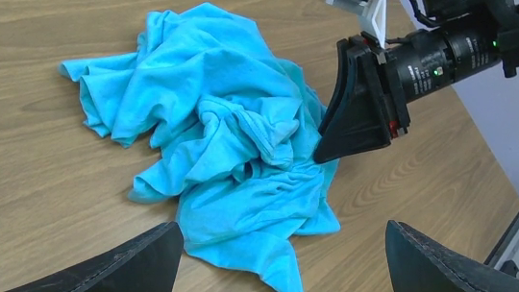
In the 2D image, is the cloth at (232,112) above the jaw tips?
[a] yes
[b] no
a
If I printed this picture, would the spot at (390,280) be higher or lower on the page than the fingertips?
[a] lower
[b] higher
a
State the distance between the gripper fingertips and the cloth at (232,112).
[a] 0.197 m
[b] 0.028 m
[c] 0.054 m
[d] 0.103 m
a
